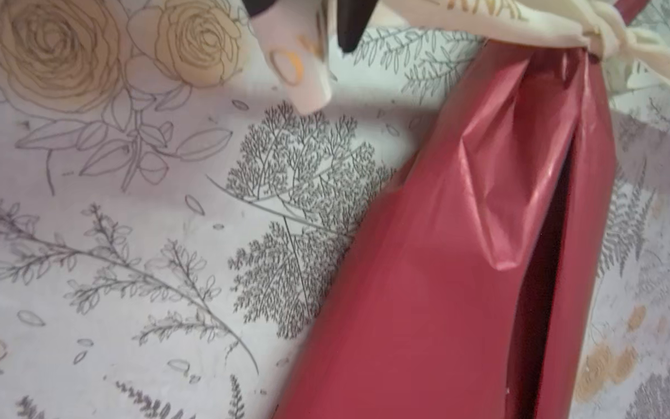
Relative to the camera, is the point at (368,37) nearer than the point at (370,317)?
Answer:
Nope
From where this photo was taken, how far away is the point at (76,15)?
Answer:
11.0 cm
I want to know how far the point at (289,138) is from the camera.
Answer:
14.6 cm
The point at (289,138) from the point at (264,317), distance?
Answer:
6.9 cm
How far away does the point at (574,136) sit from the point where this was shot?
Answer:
14.1 cm
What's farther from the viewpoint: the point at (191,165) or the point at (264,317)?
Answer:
The point at (264,317)
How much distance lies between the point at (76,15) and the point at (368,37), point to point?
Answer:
10.0 cm
